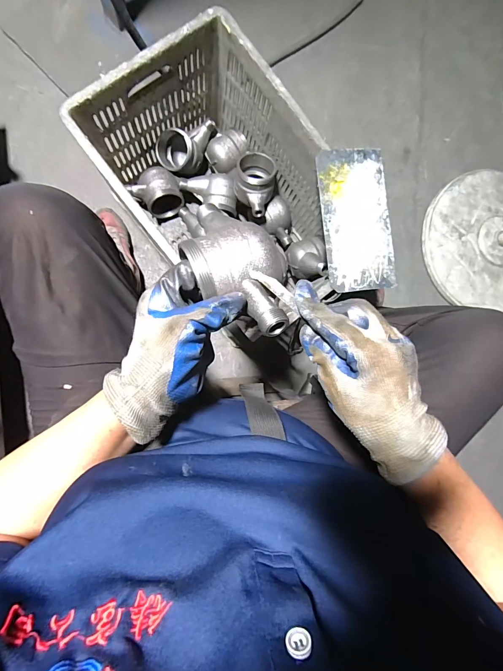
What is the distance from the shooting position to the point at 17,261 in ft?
1.014

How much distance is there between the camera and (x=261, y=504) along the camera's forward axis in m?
0.205

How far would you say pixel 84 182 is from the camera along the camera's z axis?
729mm

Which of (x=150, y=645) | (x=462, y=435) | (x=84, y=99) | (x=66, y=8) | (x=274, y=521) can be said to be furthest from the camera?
(x=66, y=8)

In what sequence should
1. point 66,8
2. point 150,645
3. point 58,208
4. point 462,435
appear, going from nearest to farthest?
point 150,645
point 58,208
point 462,435
point 66,8

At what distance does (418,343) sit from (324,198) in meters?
0.274

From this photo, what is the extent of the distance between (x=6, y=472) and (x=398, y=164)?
97.8cm

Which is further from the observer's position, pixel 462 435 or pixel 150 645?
pixel 462 435

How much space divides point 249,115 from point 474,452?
105.9cm

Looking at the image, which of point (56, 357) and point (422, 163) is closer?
point (56, 357)

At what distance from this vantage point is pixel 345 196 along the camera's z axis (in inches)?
21.30

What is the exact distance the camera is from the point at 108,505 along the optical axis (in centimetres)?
18.6

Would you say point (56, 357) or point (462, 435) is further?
point (462, 435)

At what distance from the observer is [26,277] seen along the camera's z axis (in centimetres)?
31.1

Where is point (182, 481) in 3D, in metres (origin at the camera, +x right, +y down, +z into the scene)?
(-0.044, 0.092, 0.205)

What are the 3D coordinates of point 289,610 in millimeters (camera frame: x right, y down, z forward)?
(18, 133, 157)

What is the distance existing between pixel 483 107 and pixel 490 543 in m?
1.054

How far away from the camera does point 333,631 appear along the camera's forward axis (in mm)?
166

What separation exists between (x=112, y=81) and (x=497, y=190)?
36.10 inches

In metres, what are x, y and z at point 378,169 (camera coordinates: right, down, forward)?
(0.215, -0.281, 0.551)

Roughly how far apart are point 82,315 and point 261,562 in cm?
27.4

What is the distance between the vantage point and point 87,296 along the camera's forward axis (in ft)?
1.084

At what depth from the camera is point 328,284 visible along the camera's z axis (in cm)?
53.9
